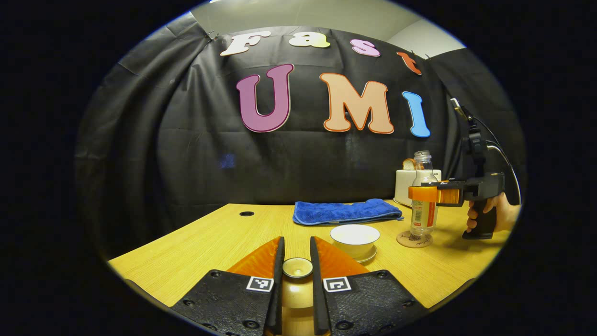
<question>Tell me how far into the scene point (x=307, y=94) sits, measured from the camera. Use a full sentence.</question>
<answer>In this image, the depth of point (x=307, y=94) is roughly 57.4 cm.</answer>
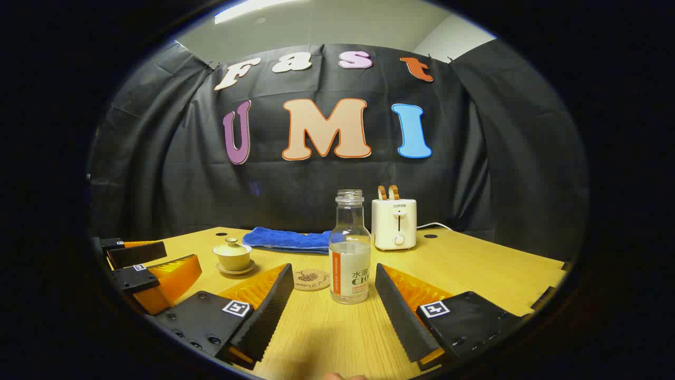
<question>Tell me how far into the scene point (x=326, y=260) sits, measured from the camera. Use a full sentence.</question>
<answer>In this image, the depth of point (x=326, y=260) is roughly 40.0 cm.</answer>
